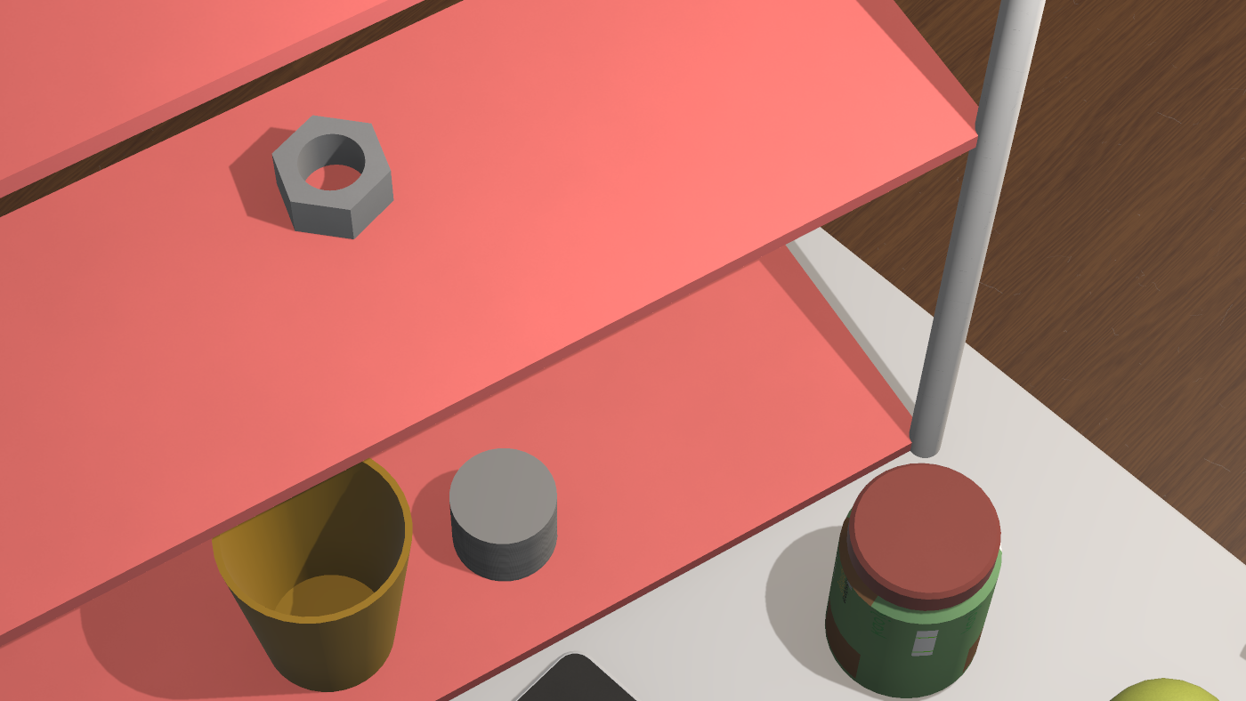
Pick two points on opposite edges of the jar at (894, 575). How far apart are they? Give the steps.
True span ≈ 6.5 cm
Endpoints: (835, 560), (989, 601)
Span in pixels = sqrt((989 - 835)^2 + (601 - 560)^2) = 159 px
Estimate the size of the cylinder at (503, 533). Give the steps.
True span ≈ 5.8 cm
Endpoints: (503, 448), (503, 581)
Span in pixels = 581 - 448 = 133 px
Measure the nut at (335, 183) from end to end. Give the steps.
True span ≈ 4.8 cm
Endpoints: (310, 117), (356, 236)
Span in pixels = sqrt((356 - 310)^2 + (236 - 117)^2) = 128 px
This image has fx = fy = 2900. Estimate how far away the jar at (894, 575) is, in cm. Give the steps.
Depth = focal length * true span / span in pixels = 2900 * 6.5 / 159 = 118.6 cm
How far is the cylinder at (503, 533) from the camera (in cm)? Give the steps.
Depth = focal length * true span / span in pixels = 2900 * 5.8 / 133 = 126.5 cm
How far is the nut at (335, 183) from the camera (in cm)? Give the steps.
Depth = focal length * true span / span in pixels = 2900 * 4.8 / 128 = 108.8 cm
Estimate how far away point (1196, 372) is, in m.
2.04
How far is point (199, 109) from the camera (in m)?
2.14
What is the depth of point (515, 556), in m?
1.25
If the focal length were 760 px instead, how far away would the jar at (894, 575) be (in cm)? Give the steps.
Depth = focal length * true span / span in pixels = 760 * 6.5 / 159 = 31.1 cm
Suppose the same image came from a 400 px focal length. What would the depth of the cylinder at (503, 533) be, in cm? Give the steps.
Depth = focal length * true span / span in pixels = 400 * 5.8 / 133 = 17.4 cm
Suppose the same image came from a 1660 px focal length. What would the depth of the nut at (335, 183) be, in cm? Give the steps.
Depth = focal length * true span / span in pixels = 1660 * 4.8 / 128 = 62.2 cm
